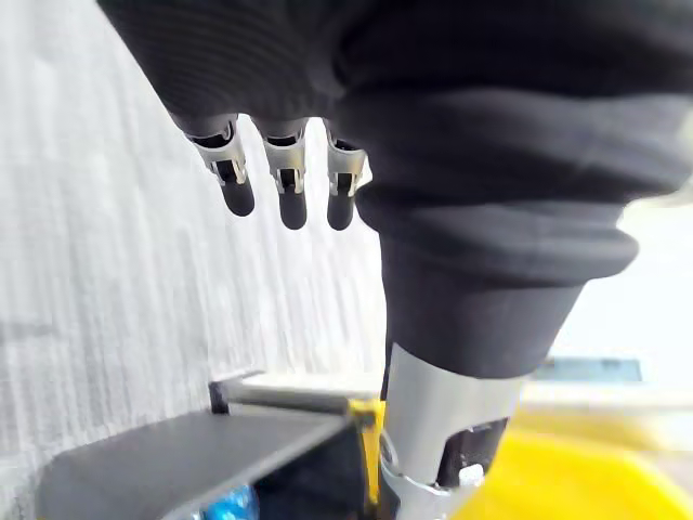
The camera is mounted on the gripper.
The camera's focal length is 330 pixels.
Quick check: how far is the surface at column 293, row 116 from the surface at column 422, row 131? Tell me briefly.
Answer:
Best guess: 1.9 inches.
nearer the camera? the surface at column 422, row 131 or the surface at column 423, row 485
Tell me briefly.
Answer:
Closer: the surface at column 422, row 131
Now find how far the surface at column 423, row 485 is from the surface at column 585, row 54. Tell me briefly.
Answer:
Close to 5.1 inches.
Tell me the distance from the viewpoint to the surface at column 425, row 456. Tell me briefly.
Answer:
Roughly 4.4 inches.
